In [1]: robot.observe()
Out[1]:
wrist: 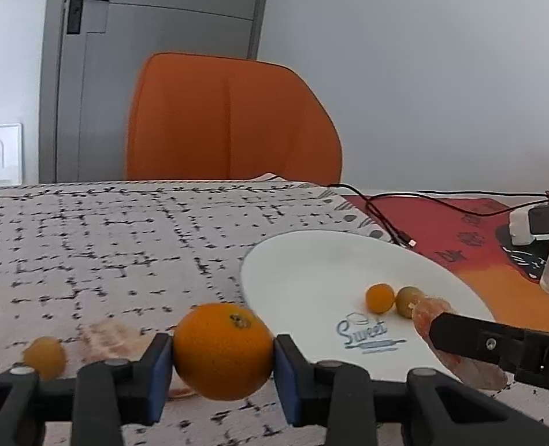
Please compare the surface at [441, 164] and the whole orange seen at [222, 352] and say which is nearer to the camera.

The whole orange seen at [222, 352]

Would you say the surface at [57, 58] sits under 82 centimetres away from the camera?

No

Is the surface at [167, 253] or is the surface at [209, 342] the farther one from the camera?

The surface at [167, 253]

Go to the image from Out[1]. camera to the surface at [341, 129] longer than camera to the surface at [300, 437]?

Yes

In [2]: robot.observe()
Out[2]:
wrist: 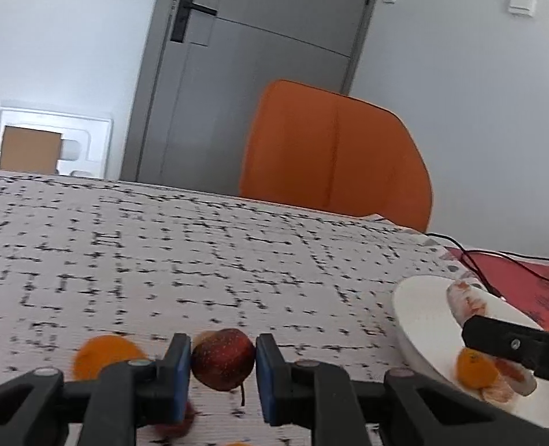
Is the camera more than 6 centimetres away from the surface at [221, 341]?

Yes

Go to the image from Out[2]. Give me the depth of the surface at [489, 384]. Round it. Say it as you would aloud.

Thirty centimetres

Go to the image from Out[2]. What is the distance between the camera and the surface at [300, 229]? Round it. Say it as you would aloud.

Fifty-two centimetres

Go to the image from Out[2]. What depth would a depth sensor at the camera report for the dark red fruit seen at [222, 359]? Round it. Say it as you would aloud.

Thirteen centimetres

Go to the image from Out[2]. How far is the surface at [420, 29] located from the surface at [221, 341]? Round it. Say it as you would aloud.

One hundred fifty-nine centimetres

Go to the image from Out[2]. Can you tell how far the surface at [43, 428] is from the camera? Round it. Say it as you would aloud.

Seven centimetres

